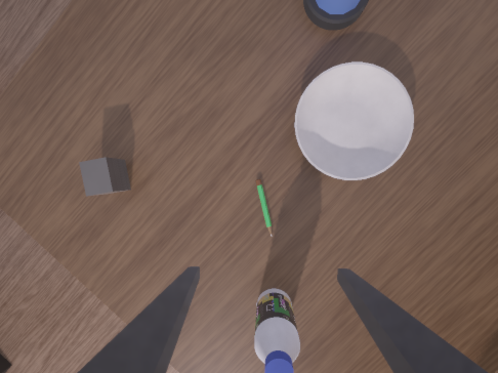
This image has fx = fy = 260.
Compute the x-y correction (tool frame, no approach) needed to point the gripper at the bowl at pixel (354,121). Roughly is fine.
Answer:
Right: 0.14m, then up: 0.09m.
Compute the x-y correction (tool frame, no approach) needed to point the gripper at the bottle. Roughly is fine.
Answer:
Right: 0.02m, then down: 0.15m.
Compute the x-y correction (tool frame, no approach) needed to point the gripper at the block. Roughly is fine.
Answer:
Left: 0.21m, then up: 0.02m.
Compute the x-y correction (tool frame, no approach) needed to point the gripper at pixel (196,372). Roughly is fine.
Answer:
Left: 0.10m, then down: 0.31m.
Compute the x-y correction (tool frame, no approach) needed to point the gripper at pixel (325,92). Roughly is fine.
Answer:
Right: 0.10m, then up: 0.13m.
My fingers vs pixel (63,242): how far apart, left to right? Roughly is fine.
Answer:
Left: 0.32m.
